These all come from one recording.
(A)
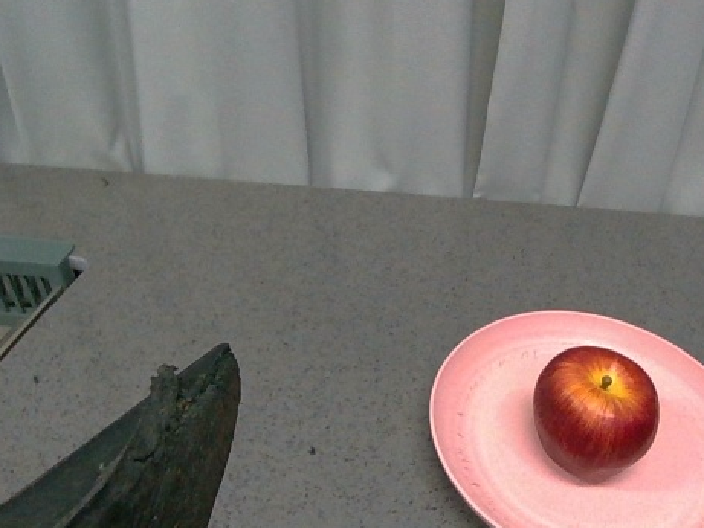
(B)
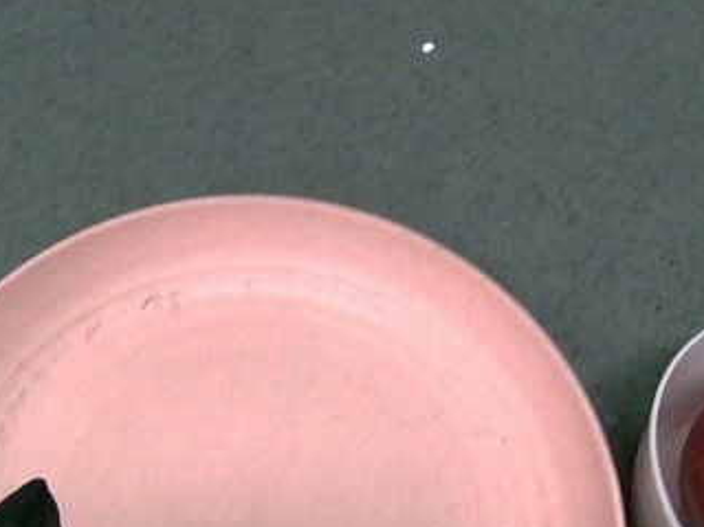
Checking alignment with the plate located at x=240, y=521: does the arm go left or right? left
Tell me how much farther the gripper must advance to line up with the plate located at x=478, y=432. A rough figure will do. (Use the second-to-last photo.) around 230mm
